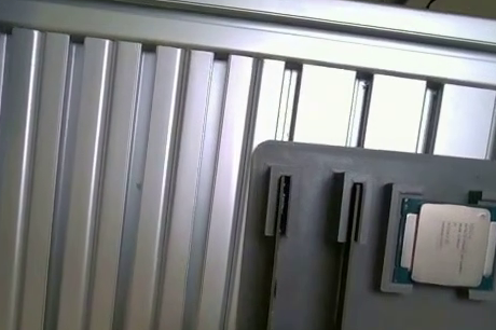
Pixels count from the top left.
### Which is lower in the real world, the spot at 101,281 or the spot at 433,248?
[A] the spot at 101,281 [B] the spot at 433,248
[A]

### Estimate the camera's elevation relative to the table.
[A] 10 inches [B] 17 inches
[A]

